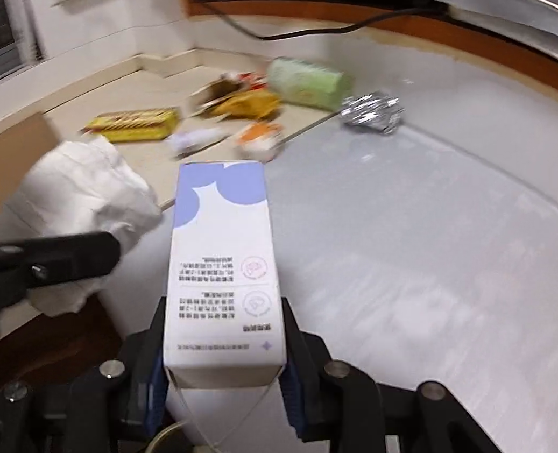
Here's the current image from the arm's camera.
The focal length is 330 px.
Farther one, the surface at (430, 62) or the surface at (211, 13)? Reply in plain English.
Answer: Ranking the surface at (430, 62) and the surface at (211, 13) by depth, the farther comes out as the surface at (211, 13).
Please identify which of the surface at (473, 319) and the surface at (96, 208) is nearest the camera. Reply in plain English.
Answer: Of the surface at (473, 319) and the surface at (96, 208), the lower depth value goes to the surface at (96, 208).
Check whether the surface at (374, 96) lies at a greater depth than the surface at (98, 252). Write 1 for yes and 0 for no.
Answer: 1
